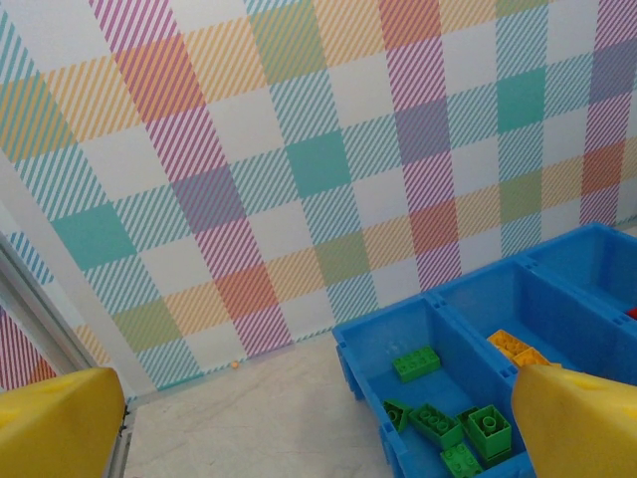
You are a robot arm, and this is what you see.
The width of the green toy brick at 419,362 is 3.3 cm.
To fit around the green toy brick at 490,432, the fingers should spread 4.5 cm.
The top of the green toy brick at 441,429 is 4.6 cm above the table.
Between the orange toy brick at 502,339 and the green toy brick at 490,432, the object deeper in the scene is the orange toy brick.
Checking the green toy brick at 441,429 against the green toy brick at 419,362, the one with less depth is the green toy brick at 441,429.
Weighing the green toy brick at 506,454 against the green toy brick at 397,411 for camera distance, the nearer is the green toy brick at 506,454.
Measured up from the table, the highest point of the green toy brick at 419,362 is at 2.9 cm.
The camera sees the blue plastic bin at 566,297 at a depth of 49.5 cm.
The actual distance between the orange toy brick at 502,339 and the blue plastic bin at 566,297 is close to 11.3 cm.
